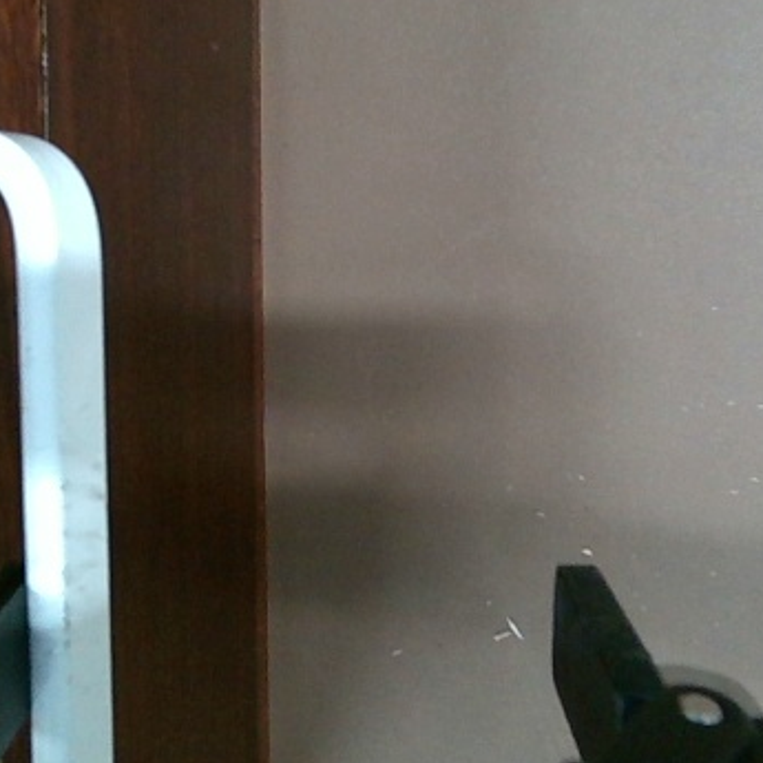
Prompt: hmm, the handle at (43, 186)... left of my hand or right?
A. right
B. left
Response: B. left

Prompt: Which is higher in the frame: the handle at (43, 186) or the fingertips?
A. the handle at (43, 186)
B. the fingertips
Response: A. the handle at (43, 186)

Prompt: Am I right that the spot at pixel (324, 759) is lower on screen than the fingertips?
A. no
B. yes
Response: B. yes

